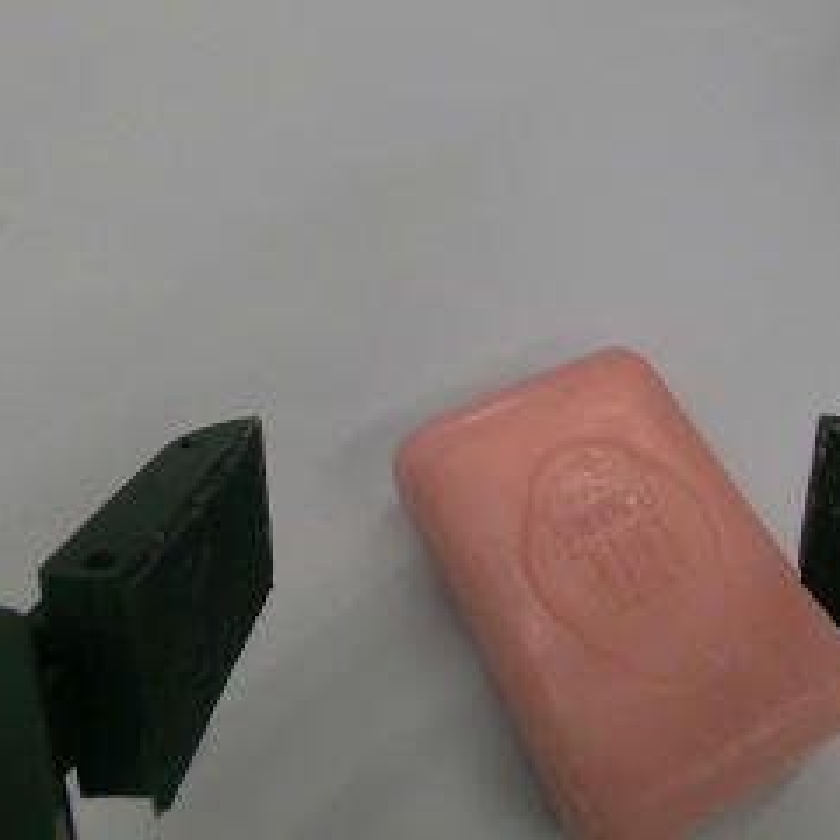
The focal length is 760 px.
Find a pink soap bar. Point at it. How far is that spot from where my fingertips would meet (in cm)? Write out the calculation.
Where the fingertips would meet: pixel (523, 470), depth ≈ 11.4 cm
Pink soap bar: pixel (677, 670), depth ≈ 11.8 cm
Ahead = object depth - fingertip depth = 11.8 - 11.4 = 0.4 cm
Right of the fingertips ≈ 2.4 cm
Down from the fingertips ≈ 3.1 cm
Straight-line distance = √(ahead² + right² + down²) = √(0.4² + 2.4² + 3.1²) = 3.9 cm
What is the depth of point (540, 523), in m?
0.128
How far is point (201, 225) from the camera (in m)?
0.189
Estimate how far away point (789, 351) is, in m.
0.178
